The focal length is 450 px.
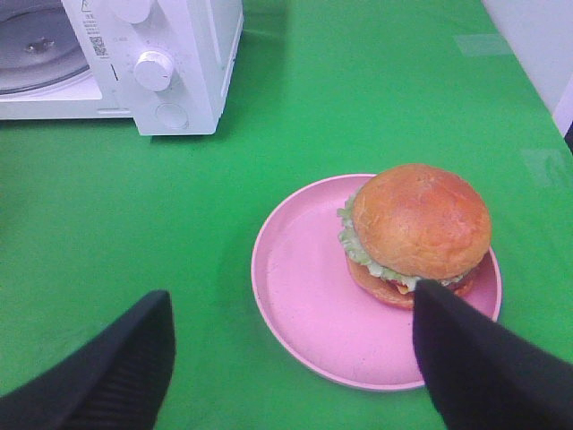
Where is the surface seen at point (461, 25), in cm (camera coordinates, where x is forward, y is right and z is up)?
(69.9, 27.1, 26.7)

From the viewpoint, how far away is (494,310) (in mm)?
362

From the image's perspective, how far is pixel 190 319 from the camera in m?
0.39

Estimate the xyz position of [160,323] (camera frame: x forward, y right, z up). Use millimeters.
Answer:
(115, -32, -32)

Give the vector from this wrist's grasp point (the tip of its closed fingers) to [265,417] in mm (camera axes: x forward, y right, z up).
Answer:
(216, -16, -132)

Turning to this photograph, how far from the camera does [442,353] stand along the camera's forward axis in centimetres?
10.4

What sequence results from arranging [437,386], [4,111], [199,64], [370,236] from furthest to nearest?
[4,111] > [199,64] > [370,236] > [437,386]

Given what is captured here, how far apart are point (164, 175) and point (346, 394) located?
0.31 m

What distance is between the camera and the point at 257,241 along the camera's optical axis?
41.0cm

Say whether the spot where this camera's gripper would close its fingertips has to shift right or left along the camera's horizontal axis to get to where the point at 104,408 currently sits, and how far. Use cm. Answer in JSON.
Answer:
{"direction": "left", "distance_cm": 3.1}

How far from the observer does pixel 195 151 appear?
536 millimetres

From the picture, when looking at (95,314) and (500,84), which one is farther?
(500,84)

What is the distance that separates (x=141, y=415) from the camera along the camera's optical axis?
0.339ft

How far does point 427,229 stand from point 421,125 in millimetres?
252

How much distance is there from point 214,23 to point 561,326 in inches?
17.77

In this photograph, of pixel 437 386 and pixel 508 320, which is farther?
pixel 508 320

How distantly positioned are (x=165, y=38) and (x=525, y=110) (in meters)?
0.43

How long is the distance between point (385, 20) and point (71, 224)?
1.819 feet

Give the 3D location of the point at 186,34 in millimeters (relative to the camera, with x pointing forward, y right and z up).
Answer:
(433, -96, 158)

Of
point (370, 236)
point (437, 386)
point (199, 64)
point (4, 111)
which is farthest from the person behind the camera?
point (4, 111)

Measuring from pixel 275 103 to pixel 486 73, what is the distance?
0.953 ft

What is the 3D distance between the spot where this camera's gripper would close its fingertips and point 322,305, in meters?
0.28

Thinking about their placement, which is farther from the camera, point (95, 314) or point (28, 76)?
point (28, 76)

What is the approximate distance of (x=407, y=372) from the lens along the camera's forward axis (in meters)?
0.35

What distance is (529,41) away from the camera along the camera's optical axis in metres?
0.60

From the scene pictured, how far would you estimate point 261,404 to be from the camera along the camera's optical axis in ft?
1.13

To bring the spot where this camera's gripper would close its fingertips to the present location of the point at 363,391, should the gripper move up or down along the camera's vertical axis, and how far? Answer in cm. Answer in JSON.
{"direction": "down", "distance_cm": 11.7}
